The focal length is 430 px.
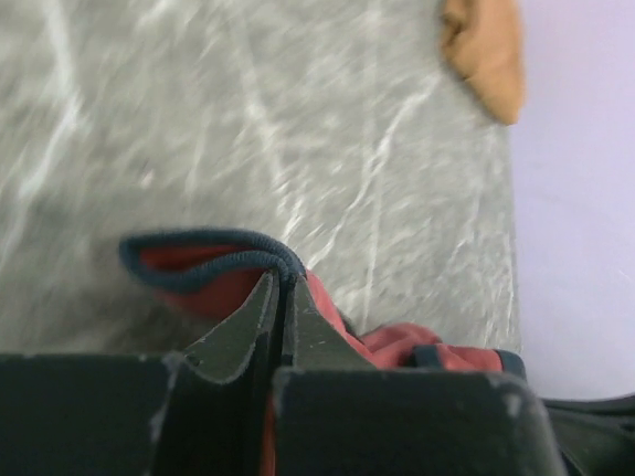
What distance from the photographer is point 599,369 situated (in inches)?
25.93

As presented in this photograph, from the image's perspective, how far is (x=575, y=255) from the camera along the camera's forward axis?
652 mm

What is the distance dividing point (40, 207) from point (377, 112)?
0.915 feet

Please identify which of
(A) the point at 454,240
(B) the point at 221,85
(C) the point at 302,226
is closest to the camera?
(B) the point at 221,85

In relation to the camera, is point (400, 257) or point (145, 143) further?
point (400, 257)

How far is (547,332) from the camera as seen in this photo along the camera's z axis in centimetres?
69.4

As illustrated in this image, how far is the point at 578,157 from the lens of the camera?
24.90 inches

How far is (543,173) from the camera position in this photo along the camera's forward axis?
26.04 inches

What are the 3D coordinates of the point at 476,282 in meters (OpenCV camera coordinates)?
(0.200, 0.056, 0.551)

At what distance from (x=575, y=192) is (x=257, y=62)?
0.558 m

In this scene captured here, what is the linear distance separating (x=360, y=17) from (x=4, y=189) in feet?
0.989

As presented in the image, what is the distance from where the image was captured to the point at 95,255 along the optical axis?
194 millimetres

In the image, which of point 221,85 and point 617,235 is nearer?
point 221,85

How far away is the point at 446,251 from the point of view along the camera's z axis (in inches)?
19.10

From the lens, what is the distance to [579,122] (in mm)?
626

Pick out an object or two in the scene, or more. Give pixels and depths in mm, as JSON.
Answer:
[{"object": "dark-trimmed strap", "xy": [212, 265], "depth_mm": 167}]

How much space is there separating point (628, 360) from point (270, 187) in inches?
24.87

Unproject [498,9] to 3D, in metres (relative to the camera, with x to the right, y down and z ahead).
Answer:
(0.226, -0.285, 0.538)
